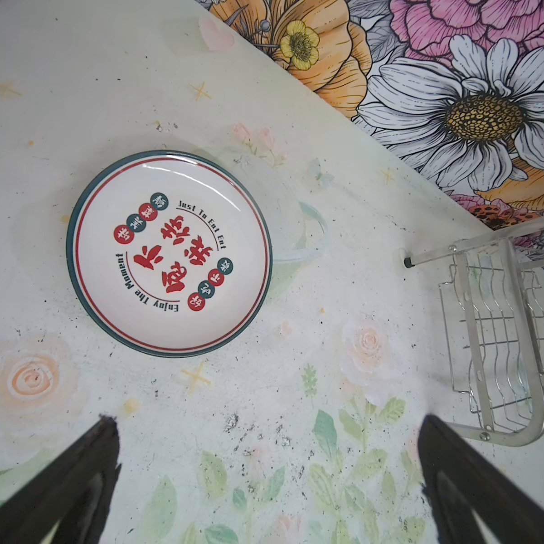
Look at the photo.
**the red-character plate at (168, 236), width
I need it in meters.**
0.198

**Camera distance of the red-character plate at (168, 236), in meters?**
0.326

